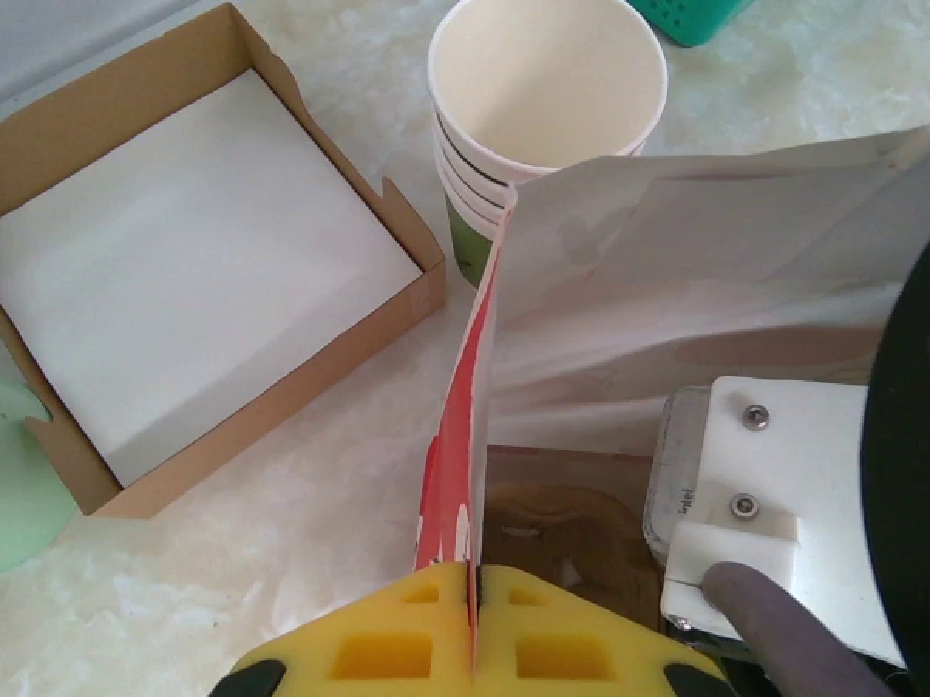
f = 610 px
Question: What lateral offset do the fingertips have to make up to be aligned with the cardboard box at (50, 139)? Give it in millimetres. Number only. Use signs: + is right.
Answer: -241

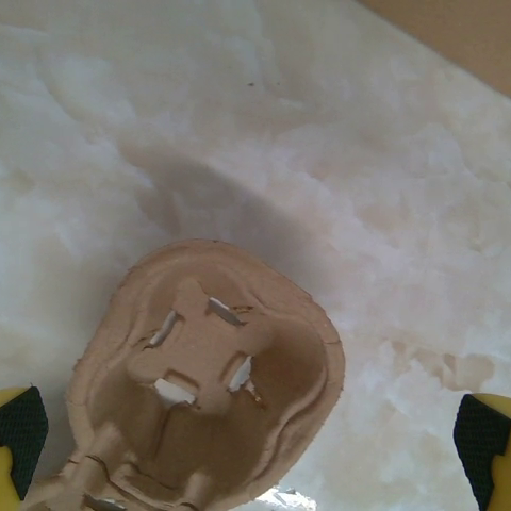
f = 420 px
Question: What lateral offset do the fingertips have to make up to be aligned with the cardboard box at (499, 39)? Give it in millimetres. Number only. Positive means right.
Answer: 122

